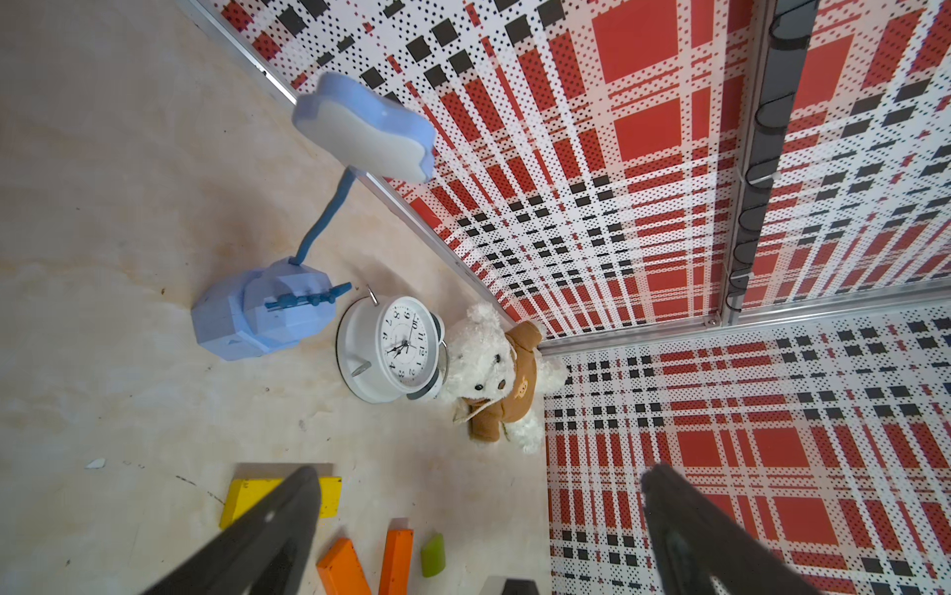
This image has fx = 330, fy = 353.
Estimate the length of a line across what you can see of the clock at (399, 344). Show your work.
Real span: about 13.1 cm
Edge pixels: (336, 349), (444, 341)
Span in the image = sqrt((444 - 336)^2 + (349 - 341)^2) = 108 px
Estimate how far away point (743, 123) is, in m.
0.38
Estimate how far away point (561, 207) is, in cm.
53.7
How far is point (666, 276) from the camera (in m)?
0.67
